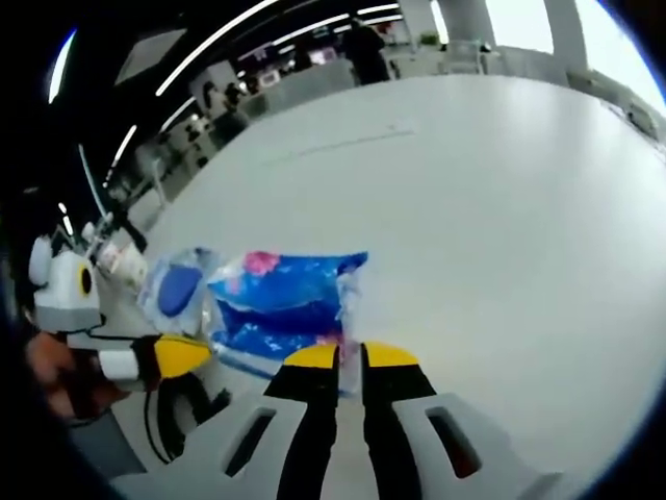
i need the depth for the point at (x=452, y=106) 0.34 meters
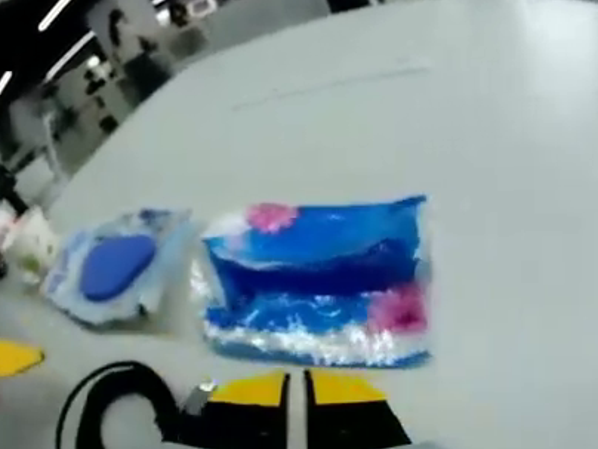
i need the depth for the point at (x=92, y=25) 2.76 meters
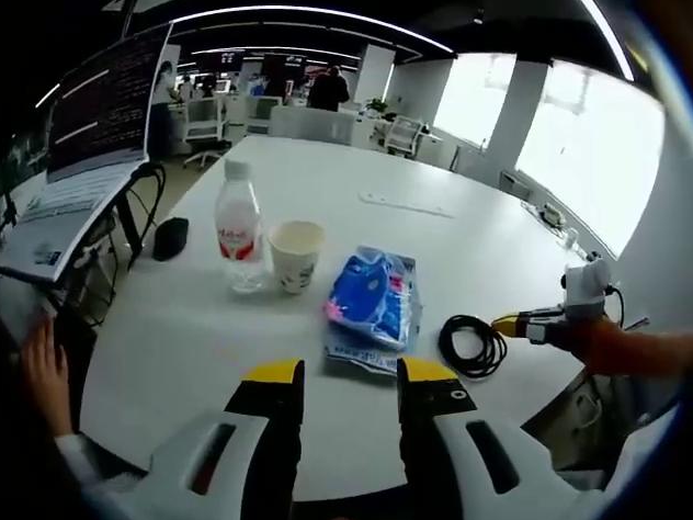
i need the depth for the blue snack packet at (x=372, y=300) 0.29 meters
